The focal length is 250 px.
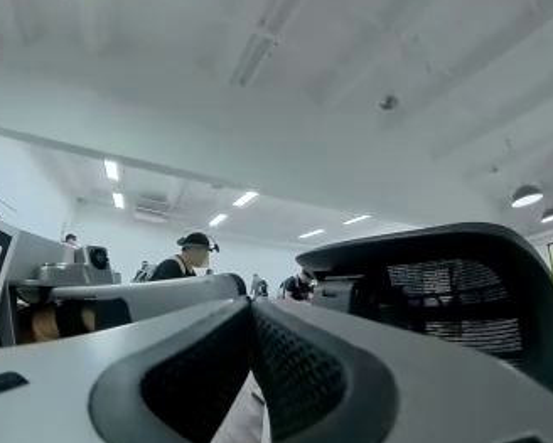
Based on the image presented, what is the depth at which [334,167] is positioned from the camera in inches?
143.12

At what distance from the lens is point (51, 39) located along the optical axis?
198.2cm

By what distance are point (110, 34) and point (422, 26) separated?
12.872ft

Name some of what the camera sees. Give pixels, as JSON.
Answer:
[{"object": "backrest", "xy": [469, 293]}]

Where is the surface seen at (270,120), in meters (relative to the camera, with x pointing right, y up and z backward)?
(-0.066, 1.367, -3.270)

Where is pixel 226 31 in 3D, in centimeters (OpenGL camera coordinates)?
(-54.4, 217.0, -236.4)

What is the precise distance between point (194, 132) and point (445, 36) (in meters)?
3.502

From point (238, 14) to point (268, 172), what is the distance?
1925 mm

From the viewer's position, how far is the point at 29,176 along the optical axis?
3.560 meters

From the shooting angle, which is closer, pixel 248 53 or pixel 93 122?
pixel 93 122

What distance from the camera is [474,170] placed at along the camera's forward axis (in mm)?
4979

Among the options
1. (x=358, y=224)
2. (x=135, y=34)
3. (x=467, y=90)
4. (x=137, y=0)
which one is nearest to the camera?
(x=137, y=0)

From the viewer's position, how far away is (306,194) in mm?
3386

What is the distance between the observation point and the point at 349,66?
3.021 meters

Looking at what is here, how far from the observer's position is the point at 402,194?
13.641 feet

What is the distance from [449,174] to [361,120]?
2525 mm

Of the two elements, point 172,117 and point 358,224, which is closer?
point 172,117

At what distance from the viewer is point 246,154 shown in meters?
3.069
